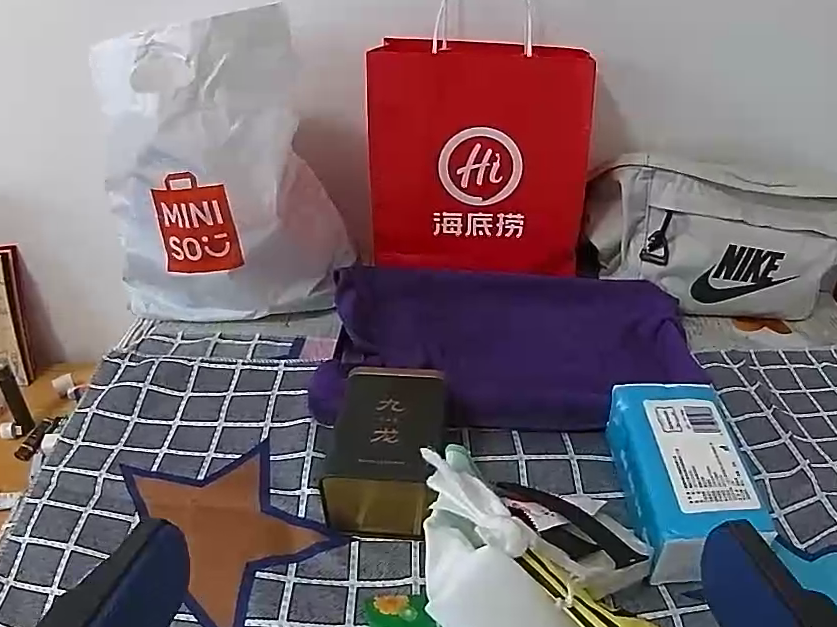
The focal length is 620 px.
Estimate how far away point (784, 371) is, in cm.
60.7
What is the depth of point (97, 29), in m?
0.59
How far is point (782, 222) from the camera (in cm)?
64.2
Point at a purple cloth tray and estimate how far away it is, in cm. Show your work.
Pixel: (518, 345)
Edge pixels: (336, 344), (693, 355)
Apparent span = sqrt((693 - 336)**2 + (355 - 344)**2) = 357 px
Physical span ~ 34.6 cm
Distance = focal length * physical span / apparent span = 620 * 34.6 / 357 = 60.1 cm
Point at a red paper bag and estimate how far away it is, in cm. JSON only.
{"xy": [483, 165], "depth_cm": 60.9}
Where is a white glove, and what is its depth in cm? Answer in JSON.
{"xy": [508, 605], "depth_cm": 31.6}
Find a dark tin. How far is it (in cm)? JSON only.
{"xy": [383, 450], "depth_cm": 40.9}
